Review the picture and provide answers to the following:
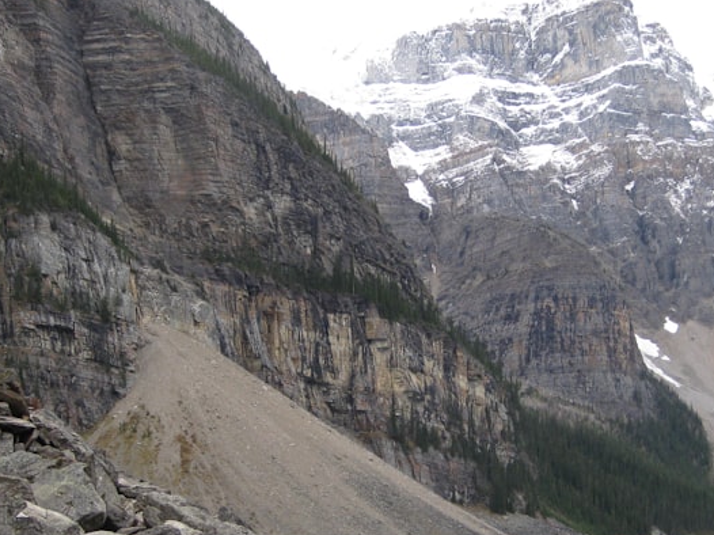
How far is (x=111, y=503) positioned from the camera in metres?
22.2

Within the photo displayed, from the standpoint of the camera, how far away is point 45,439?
78.4 feet

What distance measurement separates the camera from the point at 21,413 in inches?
958

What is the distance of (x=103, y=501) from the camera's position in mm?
20884

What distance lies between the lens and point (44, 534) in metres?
15.3
